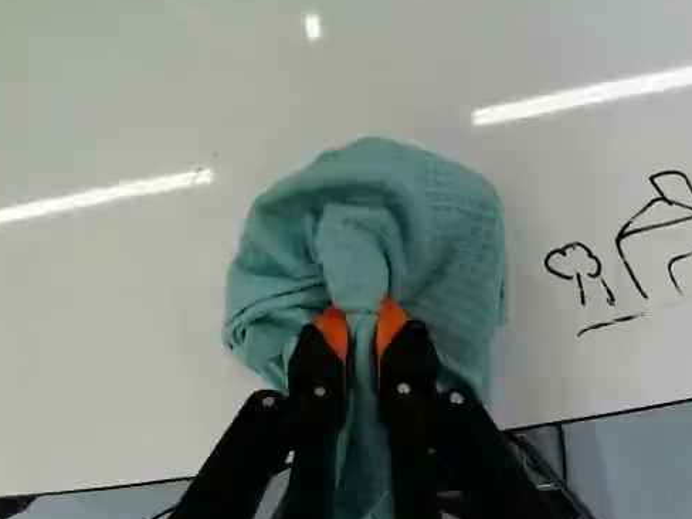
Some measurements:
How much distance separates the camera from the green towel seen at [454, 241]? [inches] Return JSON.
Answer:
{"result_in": 6.8}
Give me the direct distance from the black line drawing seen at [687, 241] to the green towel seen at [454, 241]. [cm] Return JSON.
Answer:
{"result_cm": 15.4}
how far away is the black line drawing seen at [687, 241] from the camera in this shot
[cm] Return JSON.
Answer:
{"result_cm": 19.5}
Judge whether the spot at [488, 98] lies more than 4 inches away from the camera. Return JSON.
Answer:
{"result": true}
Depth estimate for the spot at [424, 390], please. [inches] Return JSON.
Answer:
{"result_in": 4.6}
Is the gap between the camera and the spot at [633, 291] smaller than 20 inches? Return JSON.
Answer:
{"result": true}
